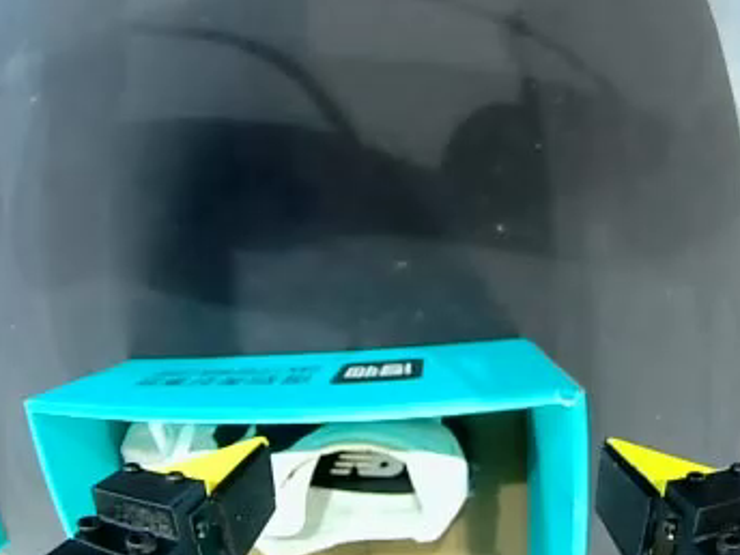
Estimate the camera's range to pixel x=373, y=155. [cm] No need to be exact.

35 cm

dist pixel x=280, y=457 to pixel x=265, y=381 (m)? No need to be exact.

0.05 m

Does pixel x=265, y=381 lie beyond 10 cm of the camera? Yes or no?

yes

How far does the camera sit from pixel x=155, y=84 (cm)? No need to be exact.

38 cm

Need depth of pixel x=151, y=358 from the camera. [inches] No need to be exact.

15 in

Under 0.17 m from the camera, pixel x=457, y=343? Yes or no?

no

